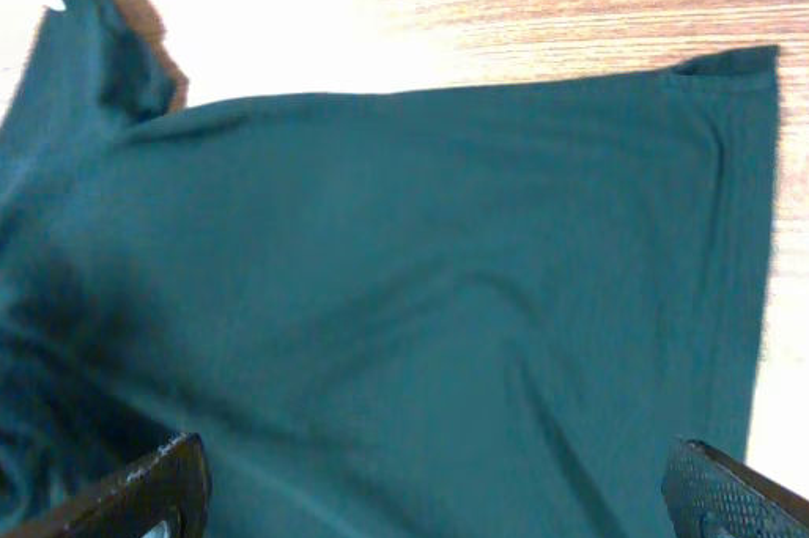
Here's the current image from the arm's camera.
Q1. Does reaching the fabric at (410, 288) mean moving the hand left or right?
[A] right
[B] left
A1. B

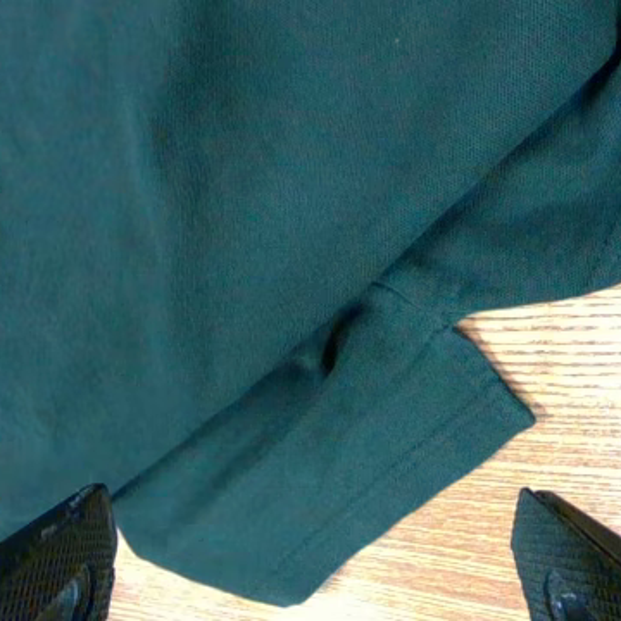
Q2. Does reaching the fabric at (157, 214) mean moving the hand left or right?
[A] left
[B] right
A2. A

